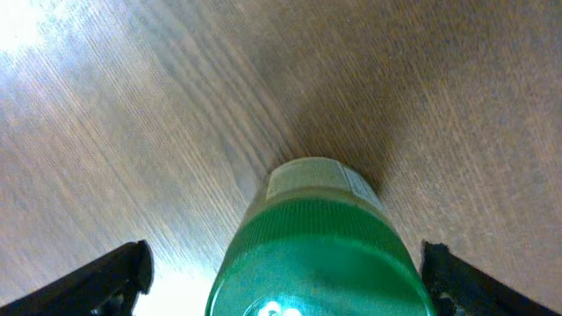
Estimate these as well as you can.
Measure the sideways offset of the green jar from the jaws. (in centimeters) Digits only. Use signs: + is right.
+1.1

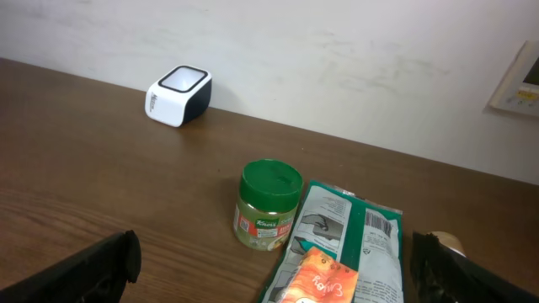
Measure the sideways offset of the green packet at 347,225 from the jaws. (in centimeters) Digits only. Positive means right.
+9.8

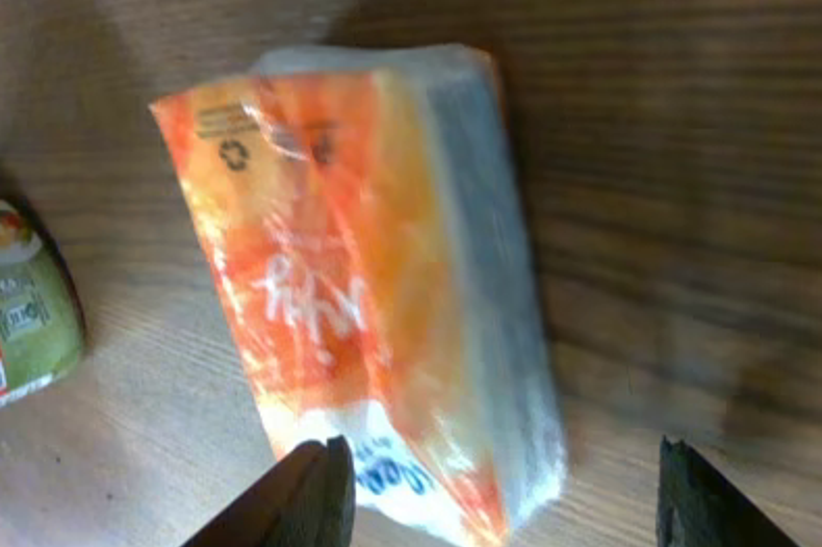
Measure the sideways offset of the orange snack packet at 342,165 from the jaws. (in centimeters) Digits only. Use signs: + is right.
-1.8

